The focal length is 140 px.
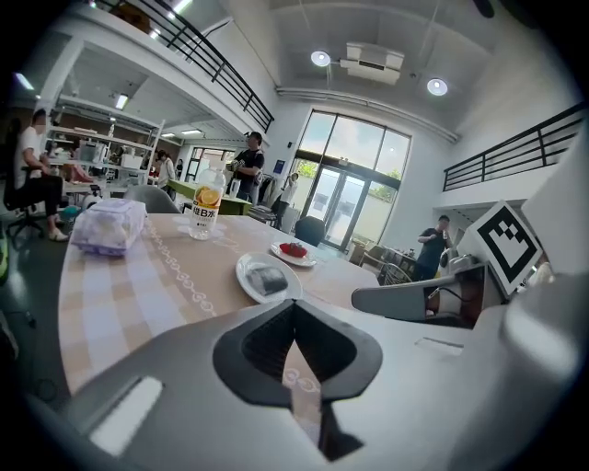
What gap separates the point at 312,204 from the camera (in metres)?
4.333

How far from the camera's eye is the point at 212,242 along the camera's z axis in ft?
1.037

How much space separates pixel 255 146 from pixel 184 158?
4630 mm

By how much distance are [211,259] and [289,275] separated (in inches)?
6.39

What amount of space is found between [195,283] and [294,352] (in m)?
0.168

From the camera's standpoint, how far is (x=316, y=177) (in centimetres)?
419.1

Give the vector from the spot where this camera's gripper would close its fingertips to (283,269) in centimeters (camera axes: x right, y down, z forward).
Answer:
(-3.1, 2.6, 18.9)

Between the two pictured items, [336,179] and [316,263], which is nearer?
[316,263]

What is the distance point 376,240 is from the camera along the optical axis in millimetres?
3861

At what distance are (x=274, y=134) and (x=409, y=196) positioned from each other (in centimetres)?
474.6

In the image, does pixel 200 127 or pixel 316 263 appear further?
pixel 200 127

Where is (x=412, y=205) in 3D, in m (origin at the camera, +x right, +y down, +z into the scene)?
(3.437, -0.819, 3.284)

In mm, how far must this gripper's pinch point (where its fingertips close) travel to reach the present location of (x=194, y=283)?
173

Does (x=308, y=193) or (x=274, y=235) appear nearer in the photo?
(x=274, y=235)

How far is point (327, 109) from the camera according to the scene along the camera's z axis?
363.8 cm

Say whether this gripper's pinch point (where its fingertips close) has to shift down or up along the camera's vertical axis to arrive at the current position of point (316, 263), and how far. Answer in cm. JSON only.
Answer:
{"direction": "down", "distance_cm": 4.0}

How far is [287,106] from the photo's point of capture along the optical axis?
3.919 m

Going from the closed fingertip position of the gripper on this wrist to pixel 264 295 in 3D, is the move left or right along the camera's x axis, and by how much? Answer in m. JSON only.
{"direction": "left", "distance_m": 0.054}

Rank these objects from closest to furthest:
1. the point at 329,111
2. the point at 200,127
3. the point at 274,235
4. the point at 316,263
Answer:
1. the point at 316,263
2. the point at 274,235
3. the point at 200,127
4. the point at 329,111

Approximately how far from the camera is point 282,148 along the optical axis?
164.77 inches

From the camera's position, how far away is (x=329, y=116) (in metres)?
3.770

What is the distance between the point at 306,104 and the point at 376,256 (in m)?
5.304

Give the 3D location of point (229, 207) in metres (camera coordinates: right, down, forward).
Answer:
(-0.757, -0.308, 1.523)

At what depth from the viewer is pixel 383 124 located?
10.682 feet

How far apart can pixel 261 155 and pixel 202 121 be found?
102.17 inches

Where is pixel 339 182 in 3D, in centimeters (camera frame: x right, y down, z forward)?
(137.6, -157.9, 402.7)

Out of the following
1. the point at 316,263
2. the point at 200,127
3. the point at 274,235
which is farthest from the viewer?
the point at 200,127
